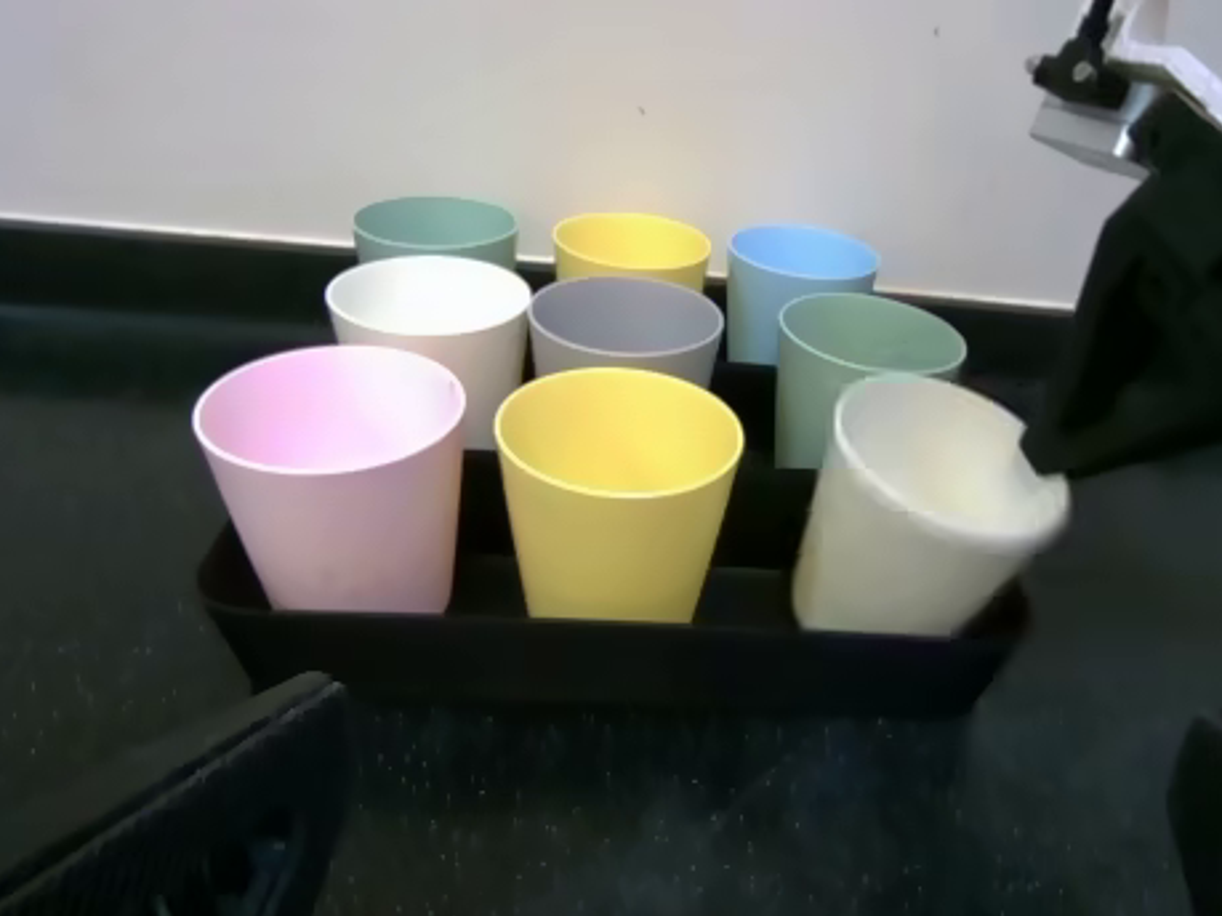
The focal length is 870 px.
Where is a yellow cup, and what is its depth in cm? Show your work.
Position in the image: (621, 438)
Opposite edges: (611, 619), (621, 372)
Span in pixels = √((621 - 611)² + (619 - 372)²) = 247 px
Actual span ≈ 8.1 cm
Depth = focal length · actual span / span in pixels = 870 · 8.1 / 247 = 28.5 cm
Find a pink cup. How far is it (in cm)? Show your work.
Position in the image: (326, 427)
Opposite edges: (328, 347), (328, 608)
Span in pixels = 608 - 347 = 261 px
Actual span ≈ 8.4 cm
Depth = focal length · actual span / span in pixels = 870 · 8.4 / 261 = 28.0 cm
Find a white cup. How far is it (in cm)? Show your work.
Position in the image: (989, 517)
Opposite edges: (909, 631), (968, 393)
Span in pixels = √((968 - 909)² + (631 - 393)²) = 245 px
Actual span ≈ 8.0 cm
Depth = focal length · actual span / span in pixels = 870 · 8.0 / 245 = 28.4 cm
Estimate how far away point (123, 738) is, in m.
0.25
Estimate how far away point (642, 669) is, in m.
0.27
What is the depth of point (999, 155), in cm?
45.0
